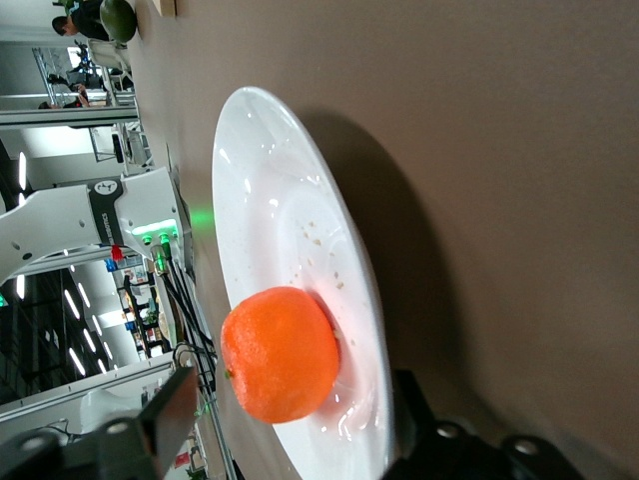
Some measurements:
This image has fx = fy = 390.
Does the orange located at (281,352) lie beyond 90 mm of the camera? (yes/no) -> Yes.
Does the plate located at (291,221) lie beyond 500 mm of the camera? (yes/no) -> No.
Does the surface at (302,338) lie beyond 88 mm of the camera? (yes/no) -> Yes.
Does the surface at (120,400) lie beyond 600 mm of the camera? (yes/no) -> Yes.
